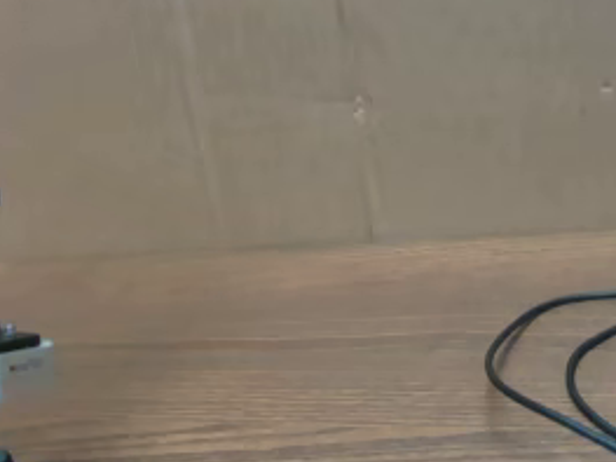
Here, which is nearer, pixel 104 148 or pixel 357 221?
pixel 357 221

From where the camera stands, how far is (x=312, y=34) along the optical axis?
0.61 metres

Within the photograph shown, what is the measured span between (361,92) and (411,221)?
0.375 feet

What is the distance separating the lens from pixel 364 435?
412 millimetres

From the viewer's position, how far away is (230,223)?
0.69m

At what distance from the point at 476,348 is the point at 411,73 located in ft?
0.77

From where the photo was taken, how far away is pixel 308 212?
0.67 m

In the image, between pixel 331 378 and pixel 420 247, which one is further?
pixel 420 247

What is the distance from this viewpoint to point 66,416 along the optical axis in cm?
48.7

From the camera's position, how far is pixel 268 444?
0.42 metres

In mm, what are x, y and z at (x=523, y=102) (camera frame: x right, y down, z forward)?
(165, -98, 577)

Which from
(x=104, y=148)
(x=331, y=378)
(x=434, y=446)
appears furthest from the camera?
(x=104, y=148)

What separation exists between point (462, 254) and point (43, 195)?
40.8 centimetres

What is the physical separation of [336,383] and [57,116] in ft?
1.31

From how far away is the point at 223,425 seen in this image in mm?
445

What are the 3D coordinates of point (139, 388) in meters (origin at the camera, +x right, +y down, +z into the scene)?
(-0.110, 0.104, 0.504)

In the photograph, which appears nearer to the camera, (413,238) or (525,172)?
(525,172)

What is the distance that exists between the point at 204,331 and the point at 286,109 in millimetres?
201

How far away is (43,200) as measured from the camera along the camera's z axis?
0.75 metres

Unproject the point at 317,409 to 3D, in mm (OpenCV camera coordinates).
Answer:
(6, 104, 441)

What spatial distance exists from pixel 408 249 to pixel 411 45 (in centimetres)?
16.2

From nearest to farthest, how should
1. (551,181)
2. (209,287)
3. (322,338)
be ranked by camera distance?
(322,338)
(551,181)
(209,287)

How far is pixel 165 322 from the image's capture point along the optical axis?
58.7 centimetres
